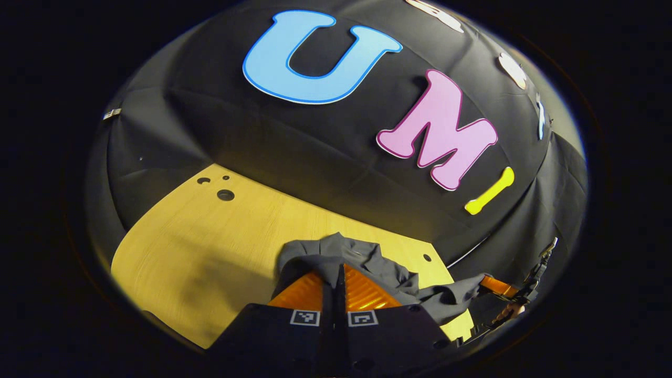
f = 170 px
Question: Give me the depth of pixel 448,101.
Answer: 29.7 centimeters

Question: What's the distance from my viewpoint to pixel 426,180?
Answer: 46.9 centimeters

Question: dist pixel 460,192 to pixel 235,176?
Answer: 80.2 centimeters

Question: Can you tell me which is farther away, pixel 391,146 or pixel 235,176?
Answer: pixel 235,176

Question: Can you estimate how far pixel 426,180 is from pixel 463,109?
Answer: 28.2 centimeters

Question: distance from camera to pixel 366,199?
Answer: 52.7 centimeters

